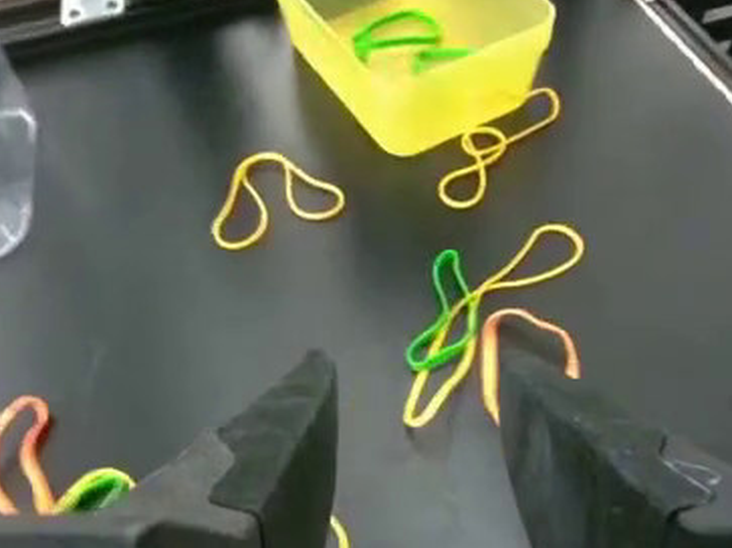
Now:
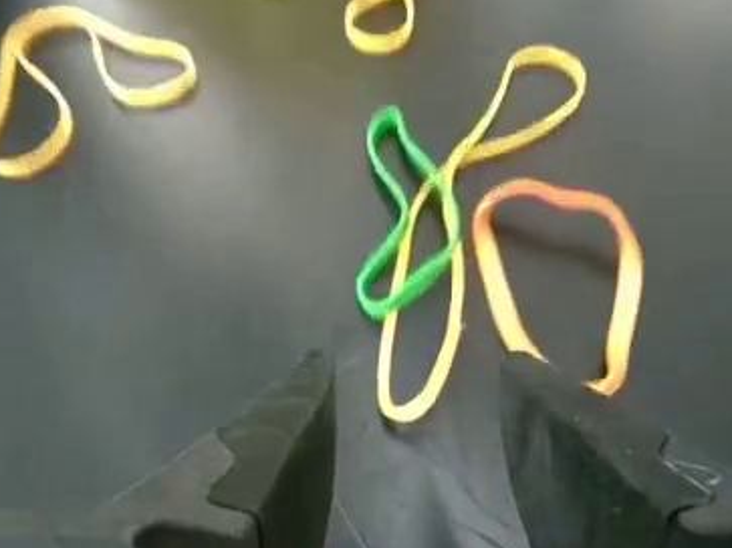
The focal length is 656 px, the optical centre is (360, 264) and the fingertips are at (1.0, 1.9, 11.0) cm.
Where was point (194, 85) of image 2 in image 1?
[342, 209]
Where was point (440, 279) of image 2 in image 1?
[458, 355]
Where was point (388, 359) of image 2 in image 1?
[417, 395]
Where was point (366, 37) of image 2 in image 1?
[450, 196]
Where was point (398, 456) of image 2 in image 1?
[414, 460]
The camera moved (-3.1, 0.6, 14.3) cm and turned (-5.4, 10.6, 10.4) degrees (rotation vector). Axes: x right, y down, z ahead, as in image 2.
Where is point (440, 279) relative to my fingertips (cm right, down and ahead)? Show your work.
Same point in image 1: (458, 355)
Lens distortion: small
Without the rotation = (458, 355) rotated by (5.4, -10.6, -10.4) degrees = (345, 284)
Disparity in x = 345 - 440 = -95 px
Pixels from centre = 345 - 360 = -15 px
Depth = (focal length · move right - pixels from centre · move ahead) / disparity = (656 · (-3.1) - (-15) · 14.3) / (-95) = (-2033.6 - (-214.5)) / (-95) = -1819.1 / (-95) = 19.1 cm
Right of the camera = (x - centre x) · depth / focal length = (440 - 360) · 19.1 / 656 = 2.3 cm
Down from the camera = (y - centre y) · depth / focal length = (279 - 264) · 19.1 / 656 = 0.4 cm
Offset = (right, down, depth) - fingertips = (2.3, 0.4, 19.1) - (1.0, 1.9, 11.0) = (1.3, -1.5, 8.1) cm
If I closed now, would that point be between the fingertips? no
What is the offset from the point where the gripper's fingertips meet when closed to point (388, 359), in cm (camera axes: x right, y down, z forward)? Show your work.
Same point in image 1: (417, 395)
Lens distortion: small
Without the rotation = (417, 395) rotated by (5.4, -10.6, -10.4) degrees = (313, 330)
Disparity in x = 313 - 388 = -75 px
Pixels from centre = 313 - 360 = -47 px
Depth = (focal length · move right - pixels from centre · move ahead) / disparity = (656 · (-3.1) - (-47) · 14.3) / (-75) = (-2033.6 - (-672.1)) / (-75) = -1361.5 / (-75) = 18.2 cm
Right of the camera = (x - centre x) · depth / focal length = (388 - 360) · 18.2 / 656 = 0.8 cm
Down from the camera = (y - centre y) · depth / focal length = (359 - 264) · 18.2 / 656 = 2.6 cm
Offset = (right, down, depth) - fingertips = (0.8, 2.6, 18.2) - (1.0, 1.9, 11.0) = (-0.2, 0.7, 7.2) cm
If I closed now, would that point be between the fingertips? no
